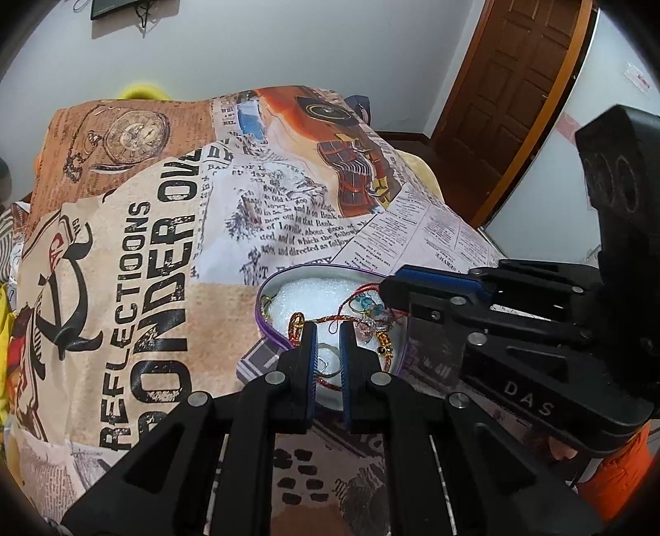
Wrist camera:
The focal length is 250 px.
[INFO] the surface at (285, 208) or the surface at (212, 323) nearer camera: The surface at (212, 323)
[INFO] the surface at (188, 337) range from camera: 136 millimeters
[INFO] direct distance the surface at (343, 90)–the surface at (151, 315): 1591 millimeters
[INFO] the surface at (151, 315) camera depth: 134 millimeters
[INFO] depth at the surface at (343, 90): 1272 millimeters
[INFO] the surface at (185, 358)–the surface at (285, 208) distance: 152 millimeters
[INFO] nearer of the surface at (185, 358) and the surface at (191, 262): The surface at (185, 358)
